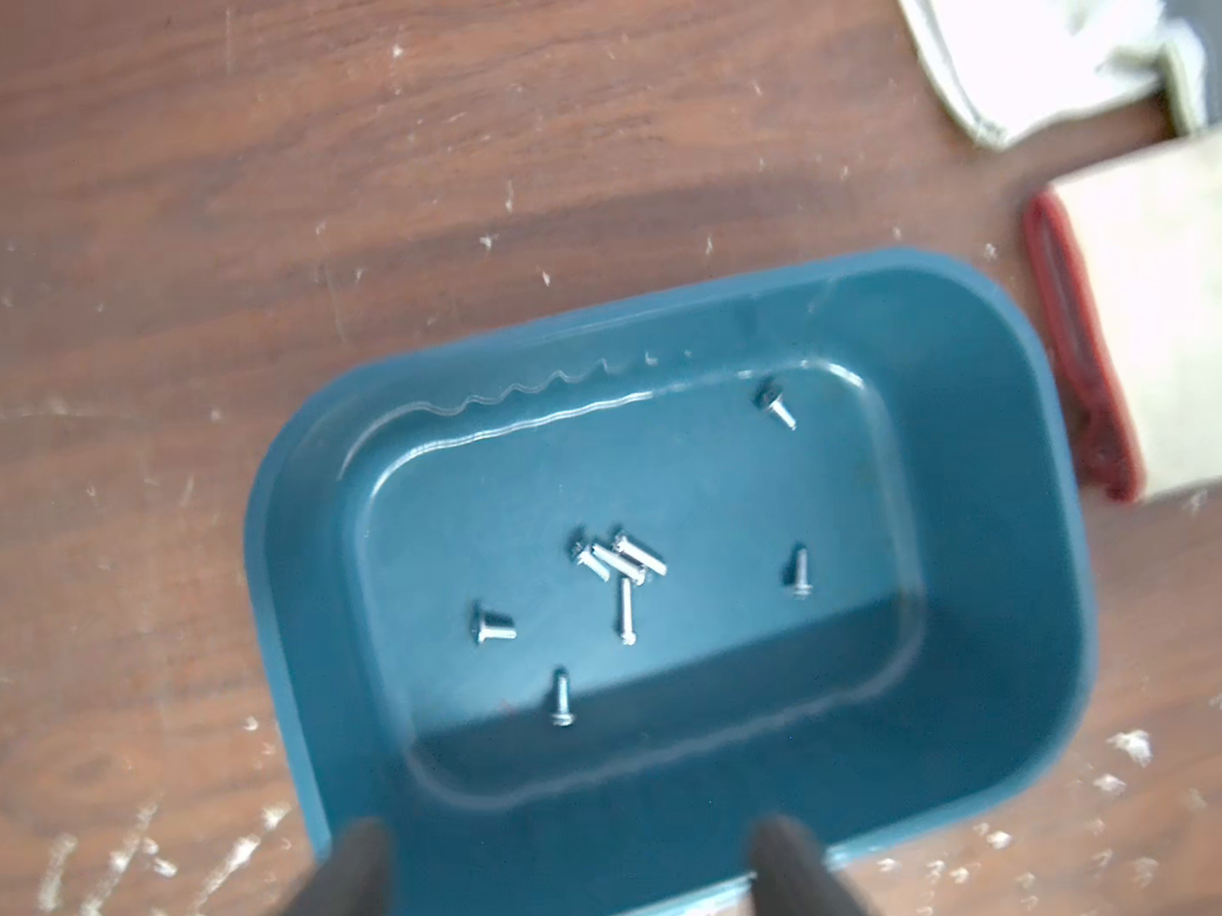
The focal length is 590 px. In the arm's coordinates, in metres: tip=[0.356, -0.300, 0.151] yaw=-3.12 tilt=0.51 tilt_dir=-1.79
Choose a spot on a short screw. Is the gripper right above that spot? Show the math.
Short screw: pixel (562, 681)
Spot straight below the gripper: (516, 663)
Offset right in the picture ≈ 0.018 m
Offset up in the picture ≈ -0.007 m
Picture right, in the arm's axes = (cos(yaw), sin(yaw)) = (cos(-3.12), sin(-3.12)) = (-1.000, -0.022)
Picture up, in the arm's axes = (-sin(yaw), cos(yaw)) = (0.022, -1.000)
Move = offset right × picture right + offset up × picture up = 0.018 × (-1.000, -0.022) + (-0.007) × (0.022, -1.000) = (-0.018, 0.007) m
New position = tip + move = (0.356, -0.300) + (-0.018, 0.007) = (0.338, -0.293) m
Distance to move = √((-0.018)² + 0.007²) = 0.019 m
Lined up (within 0.02 m)? 0.019 < 0.02, so yes
